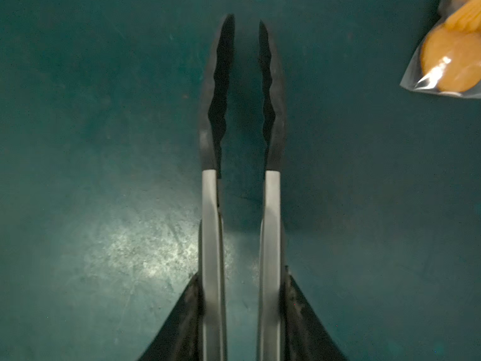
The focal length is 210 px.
You point straight at the orange cookie located at [453, 51] after moving 13.7 cm right and 8.9 cm up.
